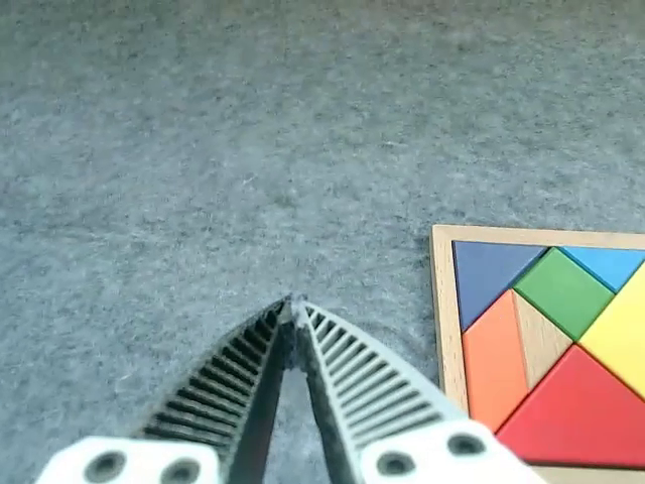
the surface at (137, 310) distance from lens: 219 millimetres
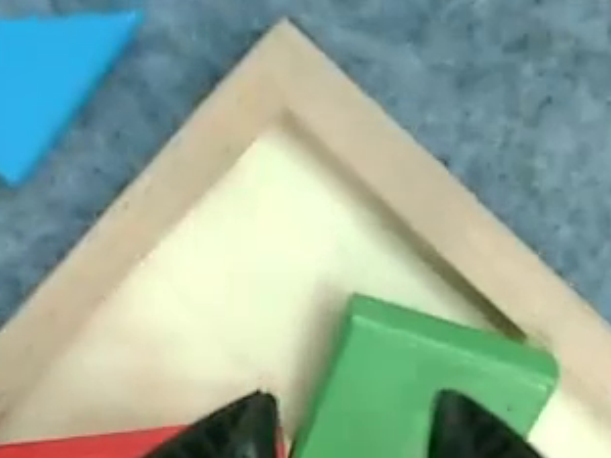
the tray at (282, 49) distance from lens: 133 millimetres
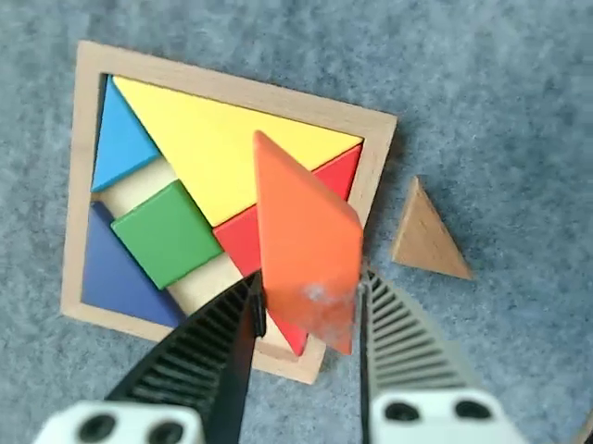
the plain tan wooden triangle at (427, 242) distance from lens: 162 millimetres
